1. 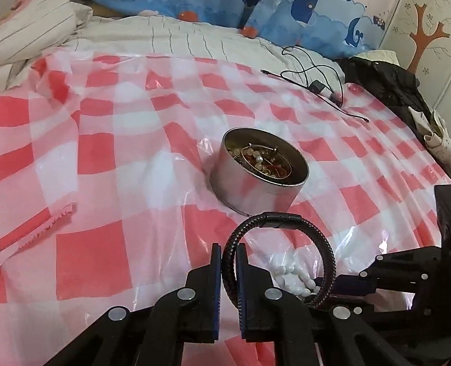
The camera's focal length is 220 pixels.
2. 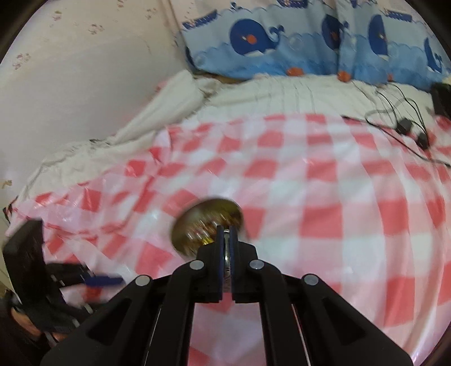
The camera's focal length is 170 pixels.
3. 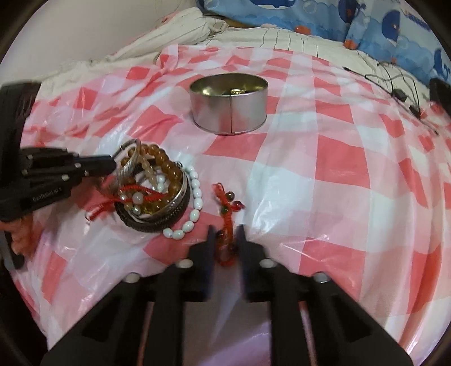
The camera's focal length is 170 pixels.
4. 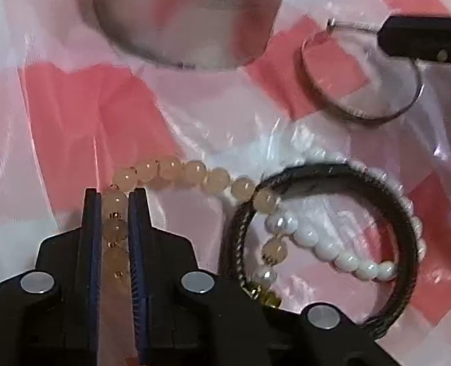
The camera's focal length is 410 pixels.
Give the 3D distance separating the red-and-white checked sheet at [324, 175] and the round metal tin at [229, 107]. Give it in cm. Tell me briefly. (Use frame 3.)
Around 11.4cm.
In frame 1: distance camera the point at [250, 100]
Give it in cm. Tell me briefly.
The camera is 39.3cm from the point at [250, 100].
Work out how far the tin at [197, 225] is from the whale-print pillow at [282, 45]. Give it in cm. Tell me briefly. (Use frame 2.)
roughly 91.7cm
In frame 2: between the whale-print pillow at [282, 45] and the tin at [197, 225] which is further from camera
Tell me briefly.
The whale-print pillow sits farther back.
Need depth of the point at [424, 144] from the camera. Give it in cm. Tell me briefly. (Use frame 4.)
Roughly 19.0cm.
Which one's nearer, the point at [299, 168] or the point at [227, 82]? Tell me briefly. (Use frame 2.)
That would be the point at [299, 168].
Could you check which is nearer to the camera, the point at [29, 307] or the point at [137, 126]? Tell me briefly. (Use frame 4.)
I'd say the point at [29, 307].
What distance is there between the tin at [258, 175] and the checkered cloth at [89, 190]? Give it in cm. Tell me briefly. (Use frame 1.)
Around 14.9cm, point to point.
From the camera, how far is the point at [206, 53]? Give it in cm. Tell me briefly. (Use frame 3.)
Estimated at 39.2cm.
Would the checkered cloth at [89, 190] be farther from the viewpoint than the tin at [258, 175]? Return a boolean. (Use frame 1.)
false
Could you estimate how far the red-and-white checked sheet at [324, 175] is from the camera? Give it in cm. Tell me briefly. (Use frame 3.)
Estimated at 13.5cm.
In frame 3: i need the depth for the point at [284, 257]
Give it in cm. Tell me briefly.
10.7cm from the camera.
